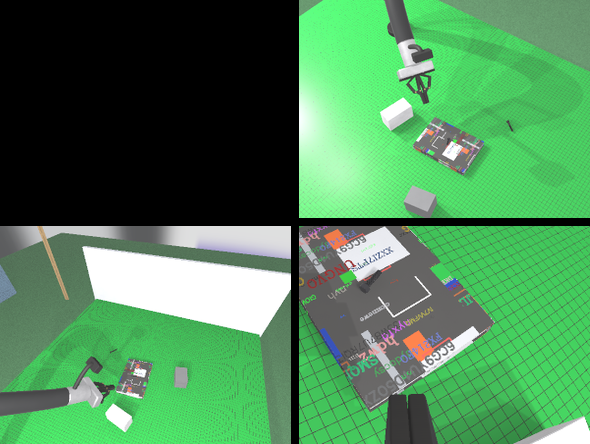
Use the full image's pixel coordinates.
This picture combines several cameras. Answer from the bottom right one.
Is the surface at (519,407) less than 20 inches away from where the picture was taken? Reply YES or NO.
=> YES.
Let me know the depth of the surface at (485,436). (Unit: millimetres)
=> 241
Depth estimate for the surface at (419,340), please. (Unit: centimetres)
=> 24.3
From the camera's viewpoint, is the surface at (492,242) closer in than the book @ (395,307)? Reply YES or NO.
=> NO.
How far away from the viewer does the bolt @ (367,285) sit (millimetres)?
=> 244
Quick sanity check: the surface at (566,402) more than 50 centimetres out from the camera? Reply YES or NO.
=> NO.
